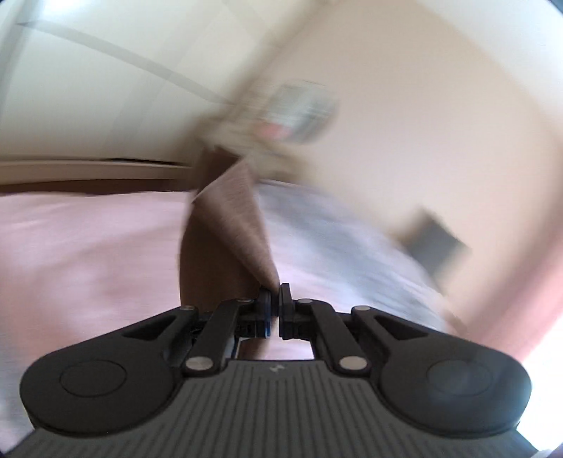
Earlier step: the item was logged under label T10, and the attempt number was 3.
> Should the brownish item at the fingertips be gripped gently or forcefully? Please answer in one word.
Gently
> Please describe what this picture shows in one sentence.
A black two-fingered gripper appears at the bottom of the picture with a brownish, cloth-like item at its fingertips, before a blurred background of pale pink, grey and cream surfaces.
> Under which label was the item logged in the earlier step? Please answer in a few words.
Label T10
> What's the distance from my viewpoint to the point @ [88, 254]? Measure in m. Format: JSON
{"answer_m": 0.32}
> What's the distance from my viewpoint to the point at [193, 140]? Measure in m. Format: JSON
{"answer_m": 1.93}
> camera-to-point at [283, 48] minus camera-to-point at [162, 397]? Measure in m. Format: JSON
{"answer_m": 1.72}
